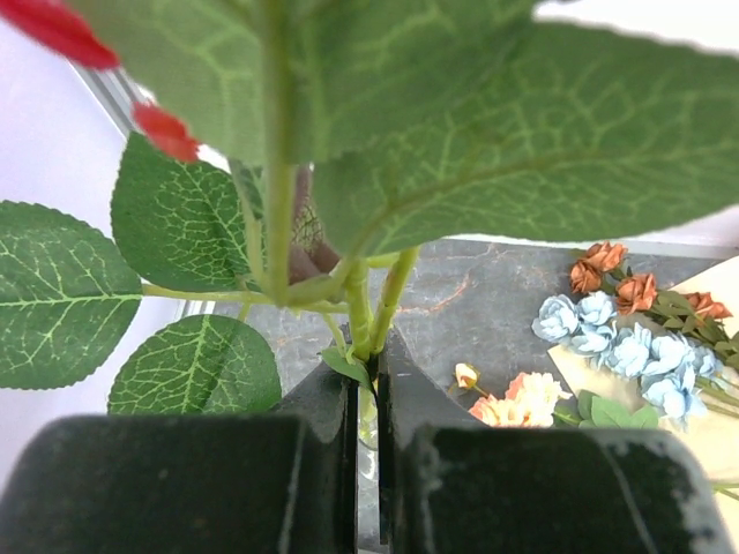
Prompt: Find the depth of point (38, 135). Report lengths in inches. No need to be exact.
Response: Close to 16 in.

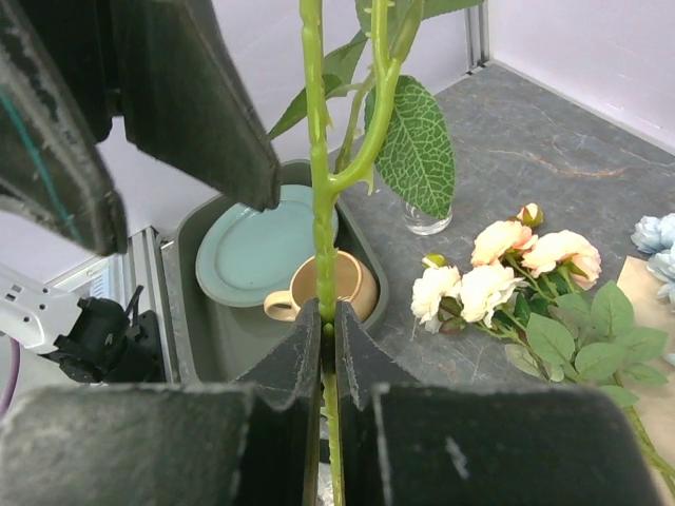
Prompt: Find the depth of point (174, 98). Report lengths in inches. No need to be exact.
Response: Close to 4 in.

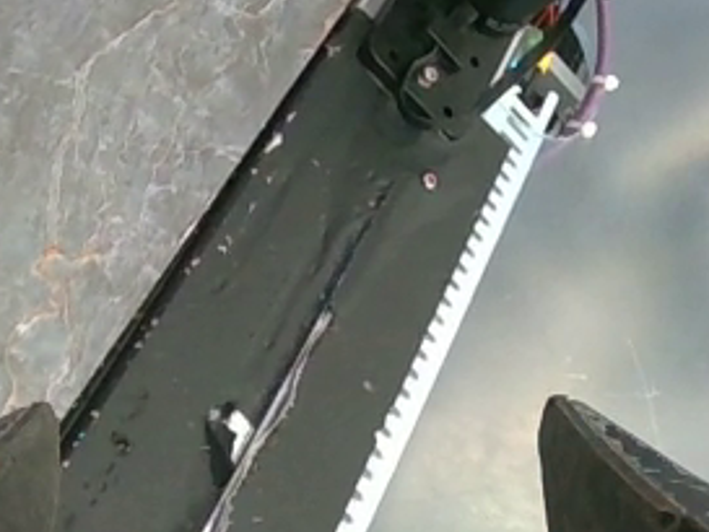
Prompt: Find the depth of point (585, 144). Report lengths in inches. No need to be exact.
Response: Close to 23 in.

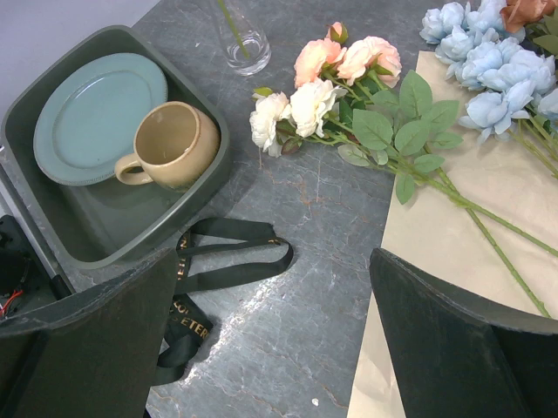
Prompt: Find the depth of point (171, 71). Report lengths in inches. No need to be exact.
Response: Close to 18 in.

